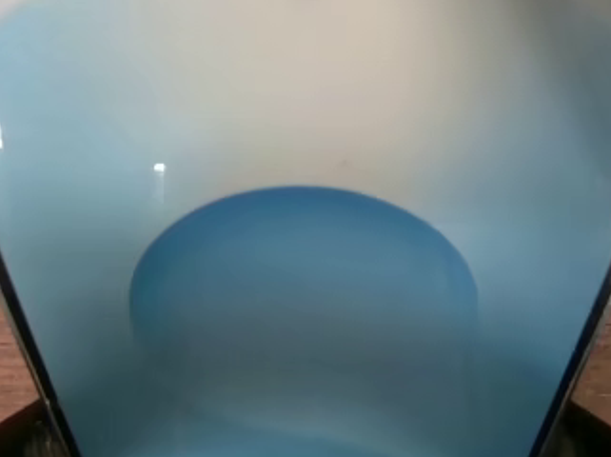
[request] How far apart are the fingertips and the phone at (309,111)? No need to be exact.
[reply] 6 cm.
